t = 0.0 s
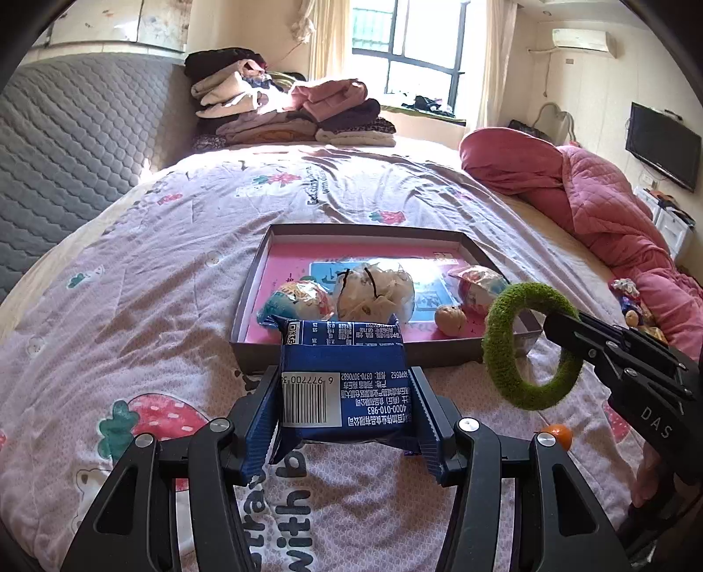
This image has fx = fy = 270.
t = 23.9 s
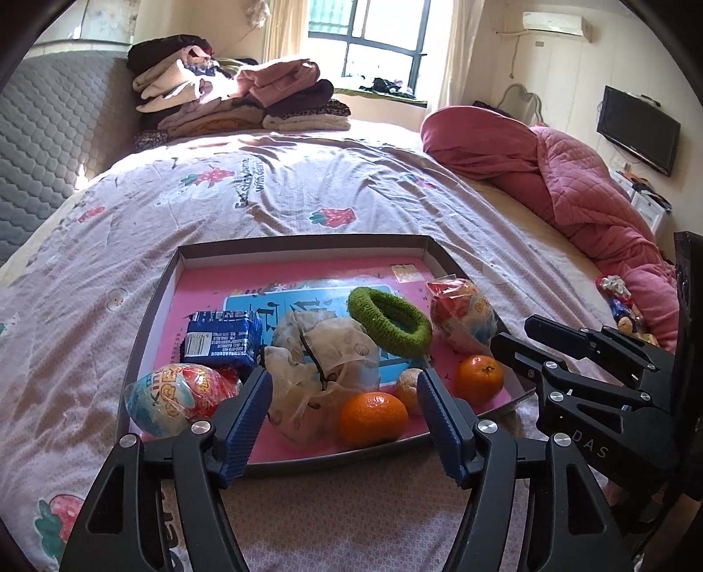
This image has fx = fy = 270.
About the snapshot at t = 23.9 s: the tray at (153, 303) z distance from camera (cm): 19.3
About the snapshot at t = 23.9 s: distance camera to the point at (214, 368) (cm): 16.6
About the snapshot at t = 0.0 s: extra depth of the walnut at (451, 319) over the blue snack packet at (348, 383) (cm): 14.2
